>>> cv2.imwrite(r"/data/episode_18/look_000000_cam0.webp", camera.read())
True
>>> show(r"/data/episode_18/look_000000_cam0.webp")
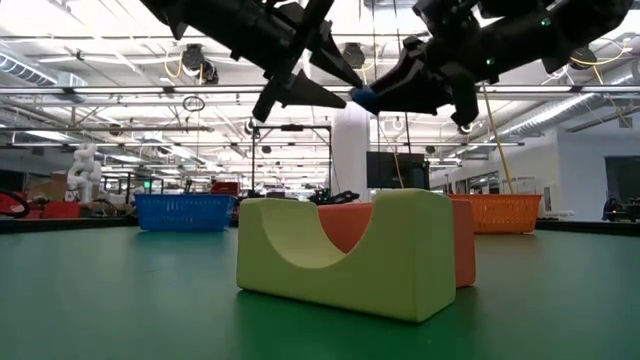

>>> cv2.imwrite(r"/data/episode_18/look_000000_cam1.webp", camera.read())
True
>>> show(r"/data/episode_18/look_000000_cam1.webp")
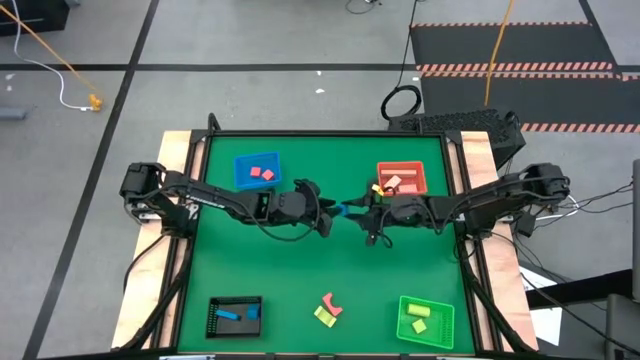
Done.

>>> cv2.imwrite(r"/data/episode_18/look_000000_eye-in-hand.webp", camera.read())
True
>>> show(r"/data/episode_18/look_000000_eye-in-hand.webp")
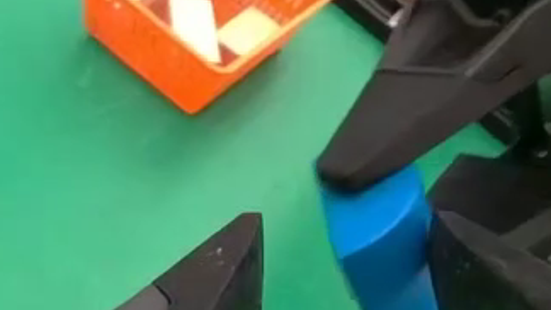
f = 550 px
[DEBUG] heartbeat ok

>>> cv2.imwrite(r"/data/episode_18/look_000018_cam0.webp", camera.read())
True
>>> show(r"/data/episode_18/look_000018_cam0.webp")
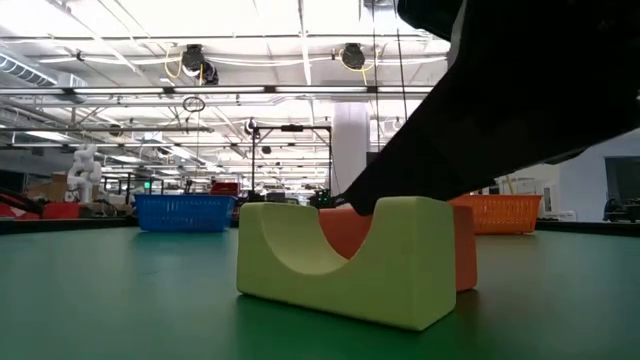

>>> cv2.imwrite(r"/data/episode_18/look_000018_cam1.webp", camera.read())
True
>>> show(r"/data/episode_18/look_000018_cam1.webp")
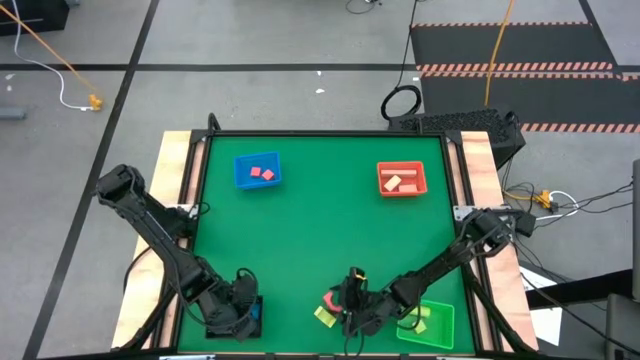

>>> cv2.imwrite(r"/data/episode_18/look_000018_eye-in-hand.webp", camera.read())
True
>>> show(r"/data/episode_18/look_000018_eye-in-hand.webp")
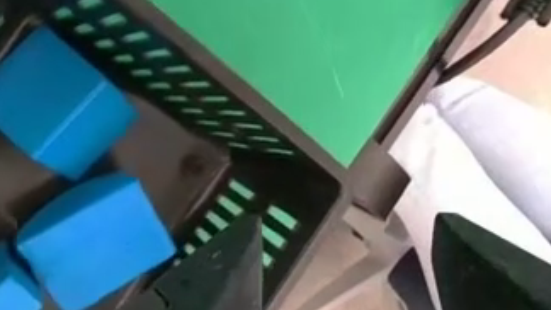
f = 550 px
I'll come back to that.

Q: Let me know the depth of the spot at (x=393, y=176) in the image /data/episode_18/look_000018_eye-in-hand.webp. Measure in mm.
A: The camera is 263 mm from the spot at (x=393, y=176) in the image /data/episode_18/look_000018_eye-in-hand.webp.
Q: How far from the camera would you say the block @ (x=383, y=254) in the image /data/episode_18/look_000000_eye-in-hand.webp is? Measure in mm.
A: The block @ (x=383, y=254) in the image /data/episode_18/look_000000_eye-in-hand.webp sits about 106 mm away.
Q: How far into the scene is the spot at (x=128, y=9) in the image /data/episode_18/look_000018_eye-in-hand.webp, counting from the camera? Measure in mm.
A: 124 mm.
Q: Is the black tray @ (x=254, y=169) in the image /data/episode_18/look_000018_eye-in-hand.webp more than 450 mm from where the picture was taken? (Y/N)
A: N
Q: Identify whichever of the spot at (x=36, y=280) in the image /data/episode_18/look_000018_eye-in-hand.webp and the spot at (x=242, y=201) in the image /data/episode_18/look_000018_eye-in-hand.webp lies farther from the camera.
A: The spot at (x=242, y=201) in the image /data/episode_18/look_000018_eye-in-hand.webp is farther.
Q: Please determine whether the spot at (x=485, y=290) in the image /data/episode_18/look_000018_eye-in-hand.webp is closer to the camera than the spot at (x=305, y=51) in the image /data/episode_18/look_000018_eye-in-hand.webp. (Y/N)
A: Y
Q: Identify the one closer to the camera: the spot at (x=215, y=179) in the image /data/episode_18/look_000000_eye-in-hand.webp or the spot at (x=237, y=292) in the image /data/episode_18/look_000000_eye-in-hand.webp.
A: Closer: the spot at (x=237, y=292) in the image /data/episode_18/look_000000_eye-in-hand.webp
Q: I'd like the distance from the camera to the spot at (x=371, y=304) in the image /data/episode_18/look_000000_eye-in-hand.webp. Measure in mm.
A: 110 mm.
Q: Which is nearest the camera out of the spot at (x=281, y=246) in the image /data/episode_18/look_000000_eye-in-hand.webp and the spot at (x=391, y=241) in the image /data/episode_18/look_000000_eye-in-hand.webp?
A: The spot at (x=391, y=241) in the image /data/episode_18/look_000000_eye-in-hand.webp is closest.
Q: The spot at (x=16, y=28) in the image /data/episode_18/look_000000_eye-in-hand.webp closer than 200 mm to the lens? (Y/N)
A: N
